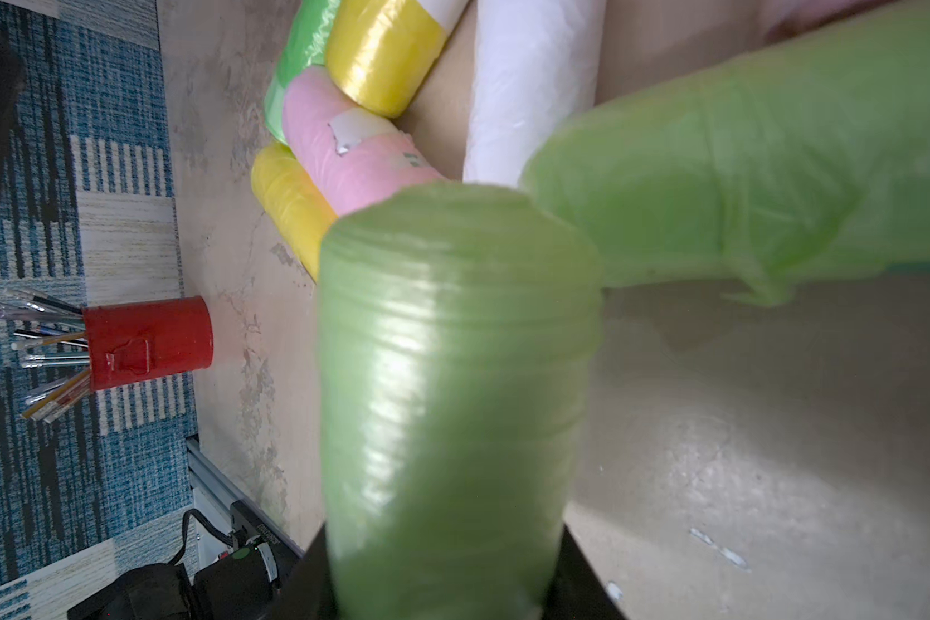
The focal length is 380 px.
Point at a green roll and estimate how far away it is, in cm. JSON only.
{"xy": [789, 167], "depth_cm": 7.4}
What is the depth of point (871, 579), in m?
0.104
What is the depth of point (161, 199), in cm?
58.8
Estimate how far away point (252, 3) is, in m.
0.327
